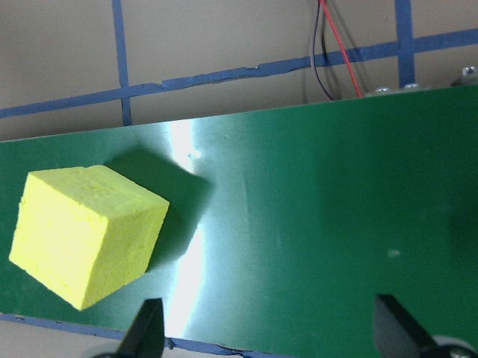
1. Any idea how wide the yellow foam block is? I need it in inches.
3.3 inches
